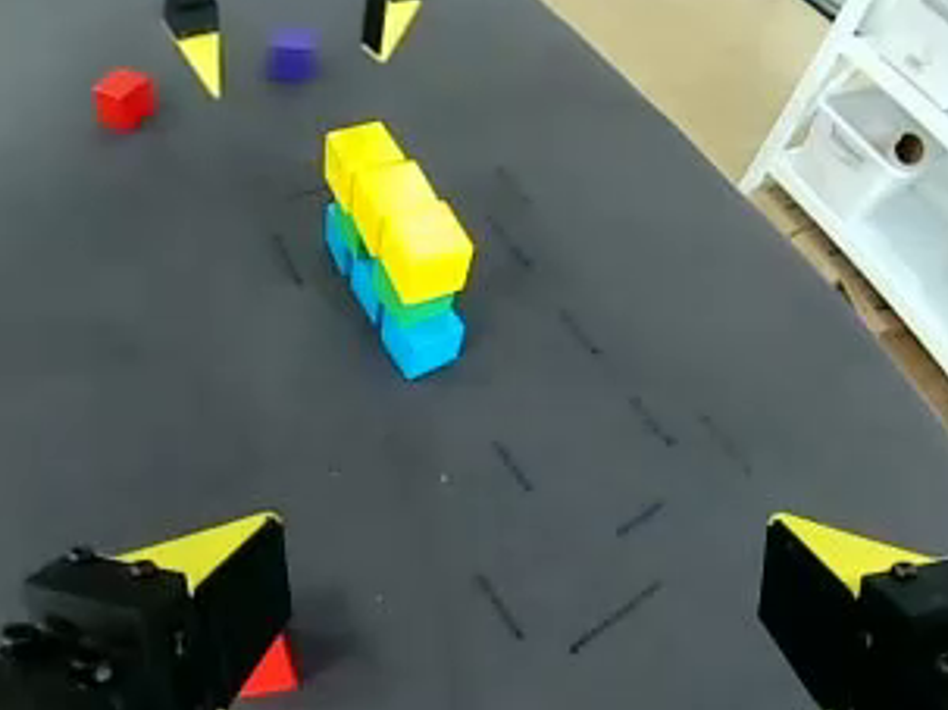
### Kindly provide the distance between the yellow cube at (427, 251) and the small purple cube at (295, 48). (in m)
about 0.27 m

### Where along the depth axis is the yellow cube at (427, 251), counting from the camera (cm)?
about 28 cm

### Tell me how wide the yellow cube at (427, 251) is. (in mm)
about 39 mm

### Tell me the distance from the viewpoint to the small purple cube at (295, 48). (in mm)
about 439 mm

